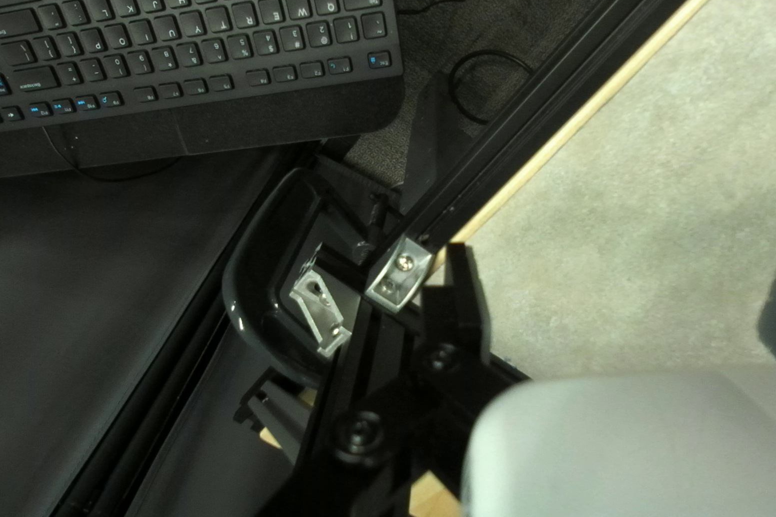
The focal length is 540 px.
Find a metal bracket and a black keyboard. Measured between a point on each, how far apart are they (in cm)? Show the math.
Metal bracket: at (391, 287), depth ≈ 26.2 cm
Black keyboard: at (51, 50), depth ≈ 38.7 cm
Offset across the image ≈ 29.6 cm
Depth offset = 38.7 - 26.2 = 12.5 cm
Straight-line distance = sqrt(offset across the image^2 + depth offset^2) = sqrt(29.6^2 + 12.5^2) = 32.1 cm
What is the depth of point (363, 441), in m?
0.094
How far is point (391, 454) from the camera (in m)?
0.095
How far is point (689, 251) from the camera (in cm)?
25.0
